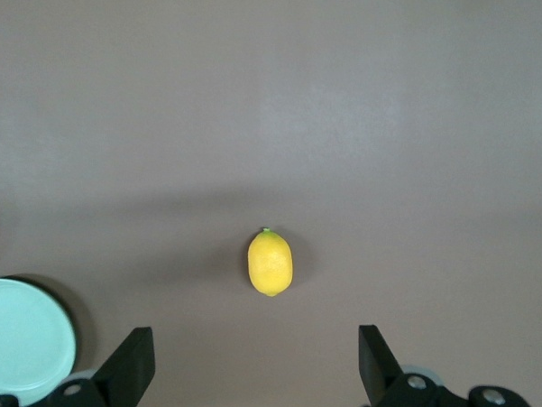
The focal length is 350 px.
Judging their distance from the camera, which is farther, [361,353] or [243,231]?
[243,231]

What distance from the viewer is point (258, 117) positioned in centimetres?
48.3

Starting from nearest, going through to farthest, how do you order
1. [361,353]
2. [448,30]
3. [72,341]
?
[361,353]
[448,30]
[72,341]

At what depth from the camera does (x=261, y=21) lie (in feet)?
1.523

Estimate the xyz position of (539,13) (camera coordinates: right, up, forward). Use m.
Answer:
(0.364, 0.257, 0.460)

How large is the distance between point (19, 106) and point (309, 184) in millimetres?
414

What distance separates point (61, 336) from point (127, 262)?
148 mm

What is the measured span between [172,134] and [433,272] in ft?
1.410

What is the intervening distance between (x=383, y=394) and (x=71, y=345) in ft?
1.788

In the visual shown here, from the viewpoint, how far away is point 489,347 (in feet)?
1.743

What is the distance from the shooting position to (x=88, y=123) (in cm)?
48.5

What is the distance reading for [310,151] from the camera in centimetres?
48.9

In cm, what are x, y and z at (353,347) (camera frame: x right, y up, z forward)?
(12.7, -22.2, 53.2)

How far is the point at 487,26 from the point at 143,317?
64.0 centimetres

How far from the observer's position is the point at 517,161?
48.9 centimetres

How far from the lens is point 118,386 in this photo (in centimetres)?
11.8

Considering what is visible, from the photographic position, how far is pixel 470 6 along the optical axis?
0.459 metres

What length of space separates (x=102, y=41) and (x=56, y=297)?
37.2 centimetres

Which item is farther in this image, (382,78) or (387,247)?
(387,247)

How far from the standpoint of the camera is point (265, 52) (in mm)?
470

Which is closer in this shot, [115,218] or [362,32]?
[362,32]

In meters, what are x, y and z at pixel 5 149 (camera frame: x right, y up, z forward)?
(-0.369, 0.075, 0.491)

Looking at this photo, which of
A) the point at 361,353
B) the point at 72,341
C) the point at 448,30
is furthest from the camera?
the point at 72,341
